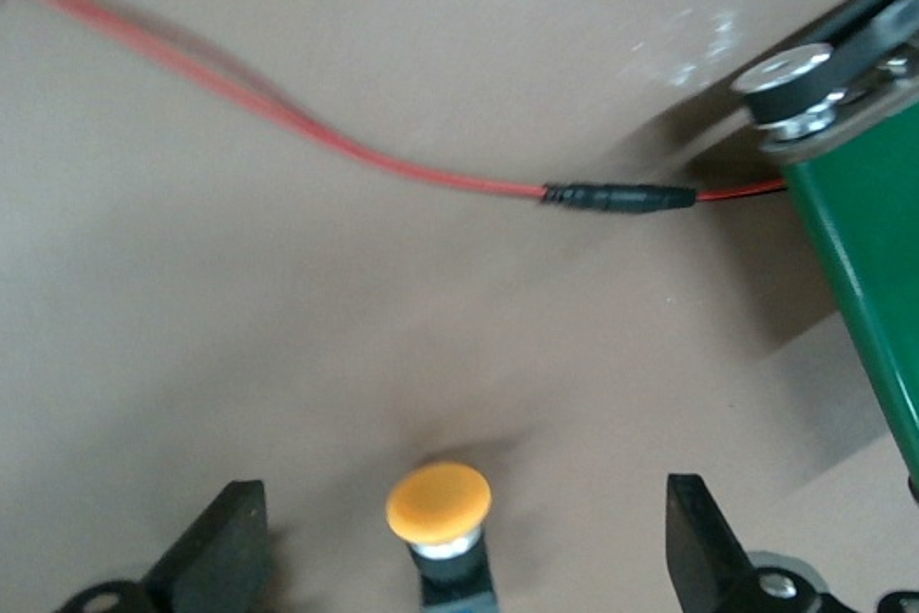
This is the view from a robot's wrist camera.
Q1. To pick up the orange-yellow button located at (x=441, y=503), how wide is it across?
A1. Approximately 3.8 centimeters.

